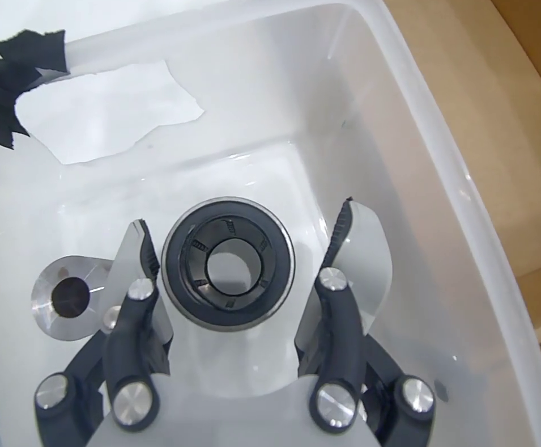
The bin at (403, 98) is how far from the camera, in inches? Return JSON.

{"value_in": 3.6}

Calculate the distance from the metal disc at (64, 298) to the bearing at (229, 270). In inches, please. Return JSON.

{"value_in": 3.4}

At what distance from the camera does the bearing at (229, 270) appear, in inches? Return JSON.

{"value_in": 6.6}

